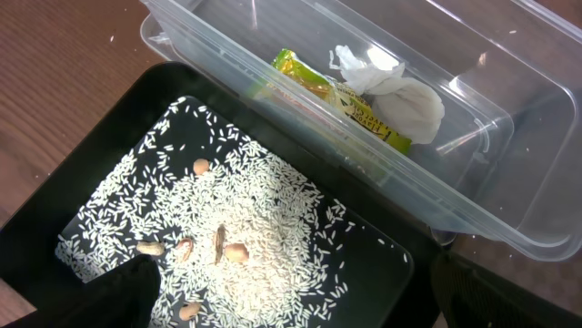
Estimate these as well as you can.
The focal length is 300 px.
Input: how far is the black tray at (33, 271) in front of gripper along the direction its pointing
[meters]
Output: Looks like 0.083 m.
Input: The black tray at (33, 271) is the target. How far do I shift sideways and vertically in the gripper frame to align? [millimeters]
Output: Shift 185 mm to the left and 89 mm down.
